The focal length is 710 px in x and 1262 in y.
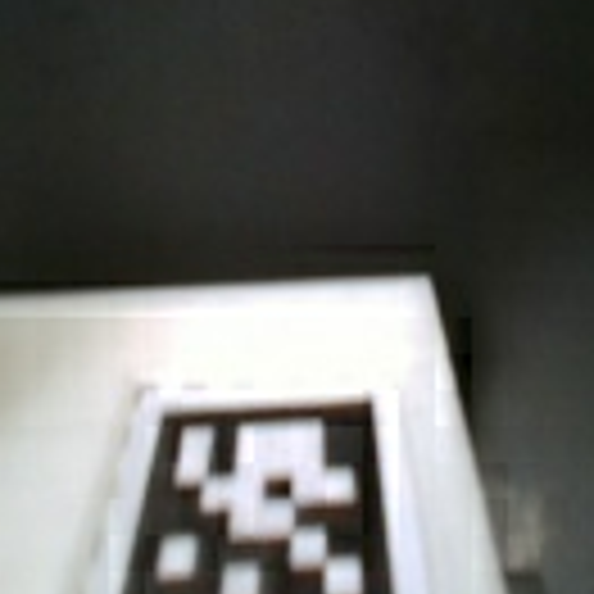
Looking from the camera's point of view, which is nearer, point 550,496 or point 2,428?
point 2,428

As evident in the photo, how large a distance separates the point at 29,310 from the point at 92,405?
0.018 m

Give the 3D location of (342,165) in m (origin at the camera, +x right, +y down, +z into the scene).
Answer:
(0.005, -0.009, 0.086)

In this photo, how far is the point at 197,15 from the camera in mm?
83

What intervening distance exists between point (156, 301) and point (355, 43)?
29mm

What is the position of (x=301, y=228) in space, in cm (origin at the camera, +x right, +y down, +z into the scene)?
(0.1, -0.5, 8.8)

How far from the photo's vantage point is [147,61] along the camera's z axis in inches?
3.33

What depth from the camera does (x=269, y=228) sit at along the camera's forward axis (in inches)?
3.46

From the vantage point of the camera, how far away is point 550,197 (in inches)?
3.39

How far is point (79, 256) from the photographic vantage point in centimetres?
8.9

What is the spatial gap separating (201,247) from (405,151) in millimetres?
26

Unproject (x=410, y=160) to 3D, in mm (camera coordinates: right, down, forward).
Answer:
(14, -9, 86)

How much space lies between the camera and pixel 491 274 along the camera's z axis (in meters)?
0.088

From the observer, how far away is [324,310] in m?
0.084

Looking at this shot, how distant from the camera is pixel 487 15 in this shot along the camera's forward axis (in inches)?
3.23

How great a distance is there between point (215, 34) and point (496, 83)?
33 millimetres

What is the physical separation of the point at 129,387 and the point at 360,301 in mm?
27

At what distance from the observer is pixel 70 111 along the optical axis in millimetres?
86
